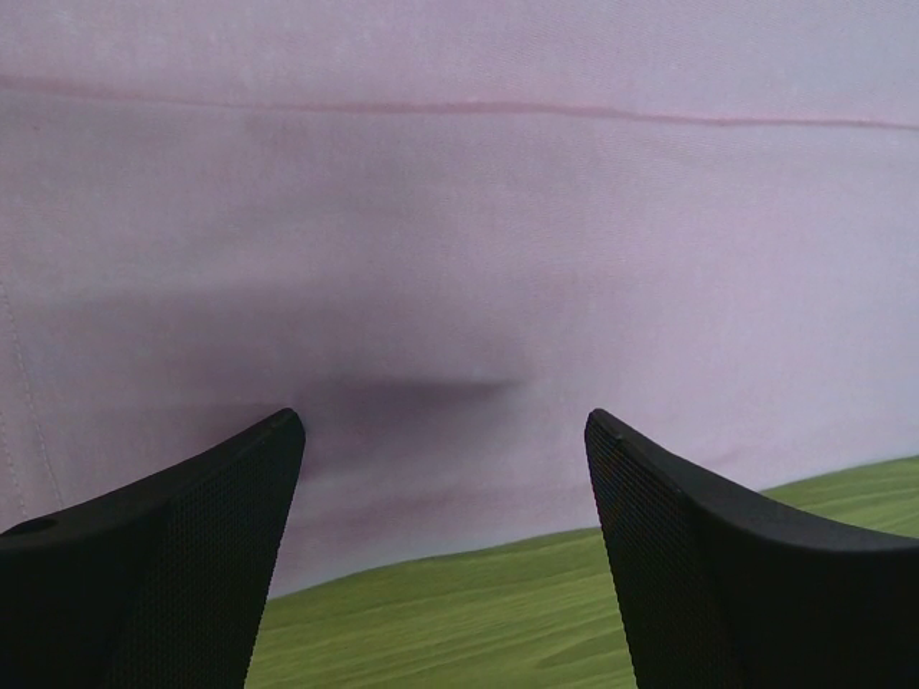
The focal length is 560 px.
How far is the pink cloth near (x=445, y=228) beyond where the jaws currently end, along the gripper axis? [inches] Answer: Approximately 1.6in.
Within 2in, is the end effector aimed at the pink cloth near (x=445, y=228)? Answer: Yes.
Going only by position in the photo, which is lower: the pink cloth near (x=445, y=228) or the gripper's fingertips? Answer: The gripper's fingertips.
